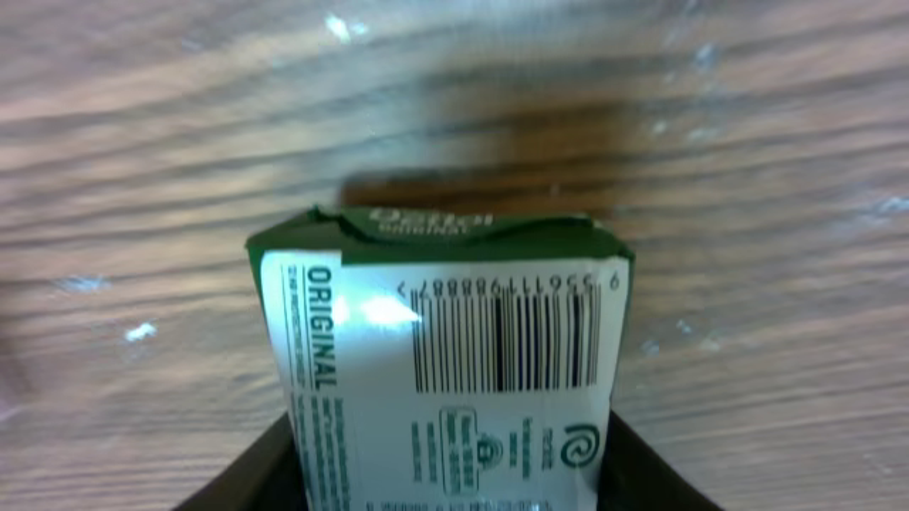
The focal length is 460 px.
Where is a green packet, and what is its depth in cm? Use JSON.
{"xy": [446, 314], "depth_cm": 6.1}
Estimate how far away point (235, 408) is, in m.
0.119
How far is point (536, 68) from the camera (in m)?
0.086
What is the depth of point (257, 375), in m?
0.115
